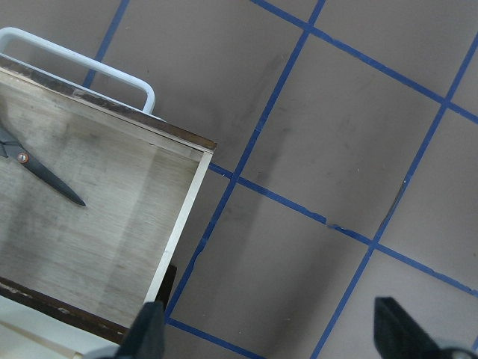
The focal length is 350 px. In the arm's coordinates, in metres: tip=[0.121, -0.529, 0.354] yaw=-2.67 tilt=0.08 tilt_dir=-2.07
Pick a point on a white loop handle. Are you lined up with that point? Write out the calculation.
White loop handle: pixel (9, 34)
Going straight down, the gripper lands at: (234, 207)
Error right in the picture ≈ -0.228 m
Error up in the picture ≈ 0.198 m
Picture right, in the arm's axes = (cos(yaw), sin(yaw)) = (cos(-2.67), sin(-2.67)) = (-0.891, -0.454)
Picture up, in the arm's axes = (-sin(yaw), cos(yaw)) = (0.454, -0.891)
Move = error right · picture right + error up · picture up = -0.228 · (-0.891, -0.454) + 0.198 · (0.454, -0.891) = (0.293, -0.073) m
New position = tip + move = (0.121, -0.529) + (0.293, -0.073) = (0.414, -0.602) m
Distance to move = √(0.293² + (-0.073)²) = 0.302 m
Lined up (within 0.02 m)? 0.302 ≥ 0.02, so no
